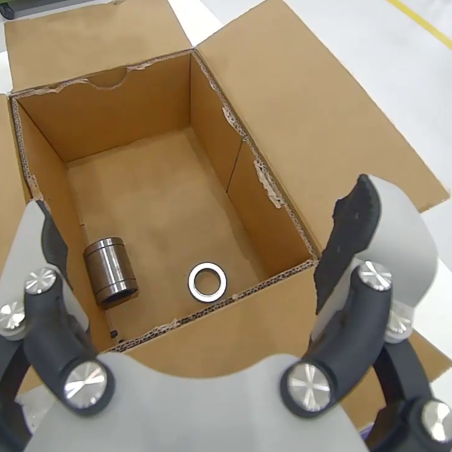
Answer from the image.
(1) Would the short metal cylinder near (109, 266) sit on the left once the photo is rotated through 180 degrees?
Solution: No.
(2) To centre the short metal cylinder near (109, 266) in the photo, should the short metal cylinder near (109, 266) be slid right or left, as seen from the camera?
Solution: Right.
